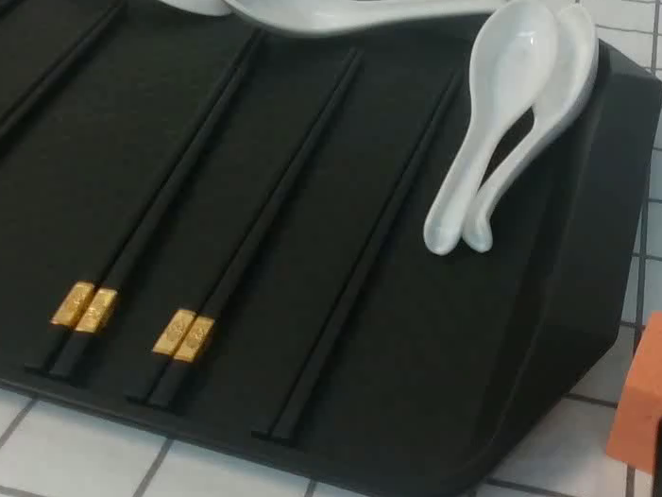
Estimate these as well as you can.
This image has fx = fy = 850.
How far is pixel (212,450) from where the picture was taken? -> ~27.8 cm
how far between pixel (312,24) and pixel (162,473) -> ~28.3 cm
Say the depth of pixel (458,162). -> ~36.7 cm
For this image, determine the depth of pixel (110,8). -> ~51.2 cm
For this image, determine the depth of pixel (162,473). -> ~28.0 cm
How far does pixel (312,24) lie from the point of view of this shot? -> ~48.1 cm
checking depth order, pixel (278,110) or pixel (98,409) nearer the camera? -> pixel (98,409)
